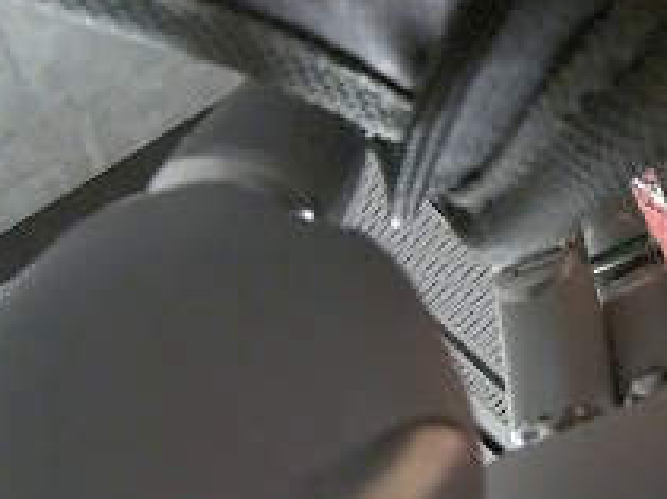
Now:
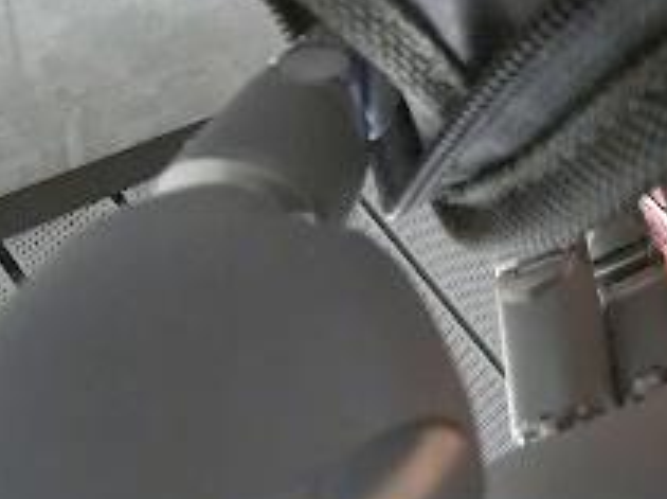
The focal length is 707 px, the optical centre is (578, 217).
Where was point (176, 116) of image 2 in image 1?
[184, 106]
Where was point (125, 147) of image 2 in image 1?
[142, 146]
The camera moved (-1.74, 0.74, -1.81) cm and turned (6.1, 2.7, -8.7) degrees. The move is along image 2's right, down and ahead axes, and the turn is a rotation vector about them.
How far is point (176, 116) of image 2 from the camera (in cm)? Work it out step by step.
Same point in image 1: (184, 106)
Lens distortion: small, but non-square pixels can throw off triangulation
Depth by eye ≈ 142.9 cm
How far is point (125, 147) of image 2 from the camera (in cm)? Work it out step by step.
Same point in image 1: (142, 146)
Lens distortion: small
With the camera's turn undone = (142, 146) rotated by (-6.1, -2.7, 8.7) degrees = (110, 151)
Shift in x = 110 − 125 = -15 px
Pixels from centre = 110 − 578 = -468 px
Depth = (focal length × move right − pixels from centre × move ahead) / shift = (707 × (-1.74) − (-468) × (-1.81)) / (-15) = (-1230.18 − 847.08) / (-15) = -2077.26 / (-15) = 138.5 cm
